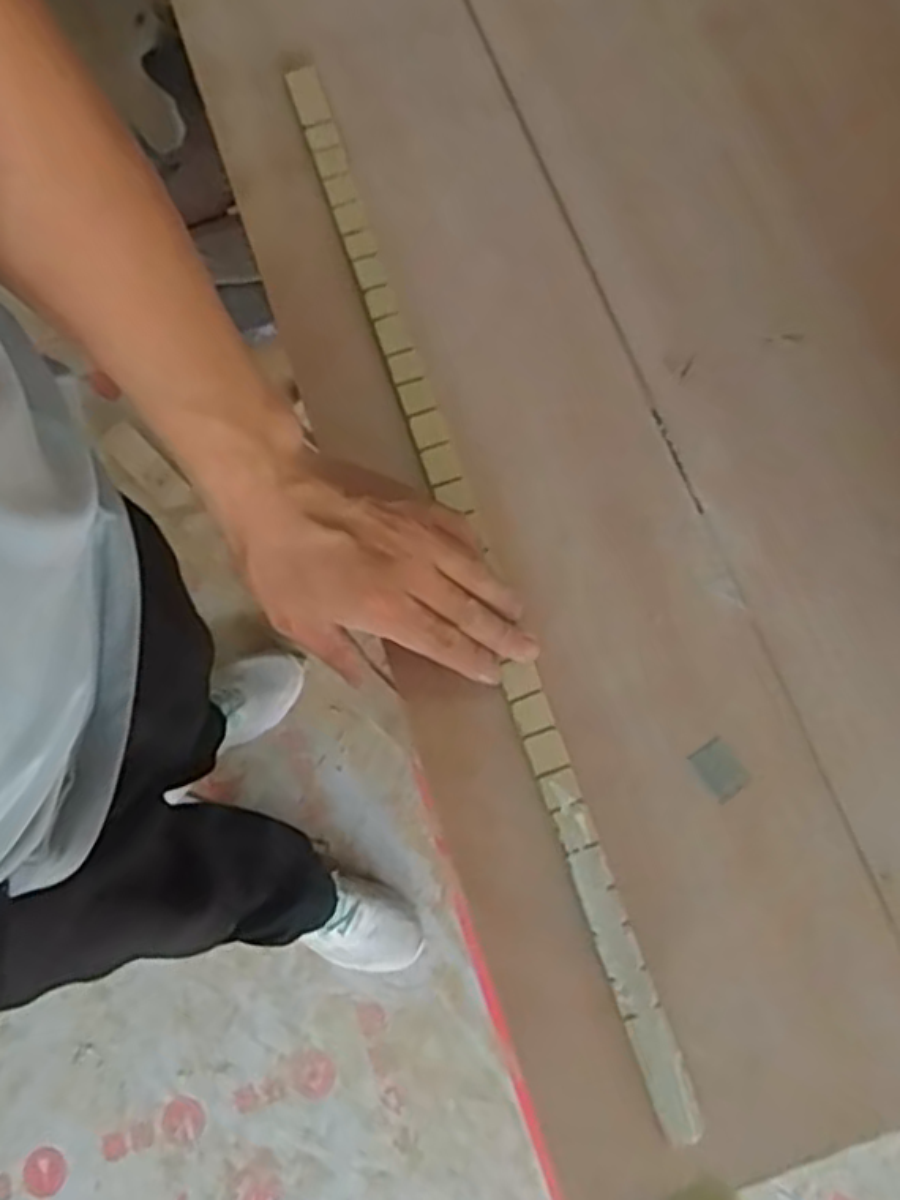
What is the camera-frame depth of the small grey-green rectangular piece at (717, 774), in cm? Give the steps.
Edge pixels: (702, 744), (736, 794)
Physical size parallel to the image plane ≈ 3.3 cm
Size in pixels = √((736 − 702)² + (794 − 744)²) = 60 px
Focal length ≈ 930 px
Distance = focal length × physical size / size in pixels = 930 × 3.3 / 60 = 51.1 cm
